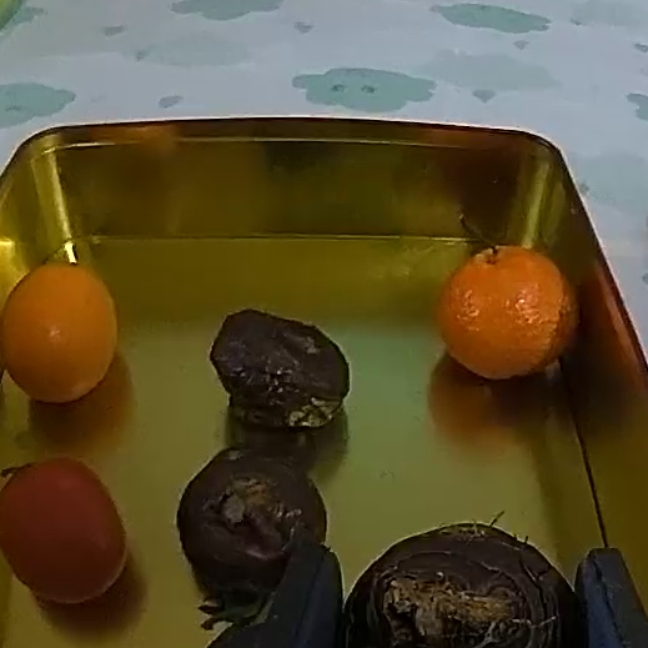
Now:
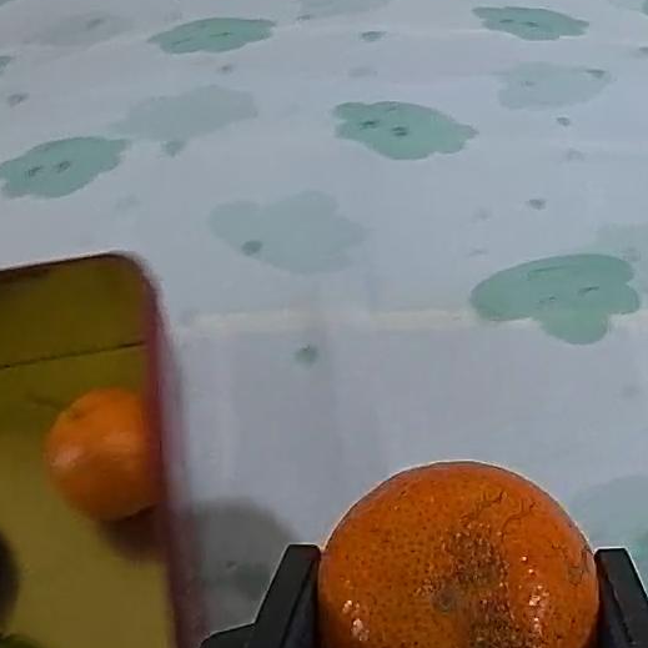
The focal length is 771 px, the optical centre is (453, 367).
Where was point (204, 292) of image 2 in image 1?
hidden
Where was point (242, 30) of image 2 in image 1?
[523, 20]
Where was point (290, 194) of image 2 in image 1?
[606, 152]
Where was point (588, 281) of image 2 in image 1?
out of view
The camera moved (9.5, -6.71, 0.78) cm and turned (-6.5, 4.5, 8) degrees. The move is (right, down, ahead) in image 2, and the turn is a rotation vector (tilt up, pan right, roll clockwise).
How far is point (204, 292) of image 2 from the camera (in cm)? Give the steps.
Match in image 1: hidden, so can't triangulate
Estimated depth ~ 27.7 cm
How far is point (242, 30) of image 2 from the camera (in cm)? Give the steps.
Match in image 1: (523, 20)
Lens distortion: too large to triangulate
Estimated depth ~ 39.5 cm
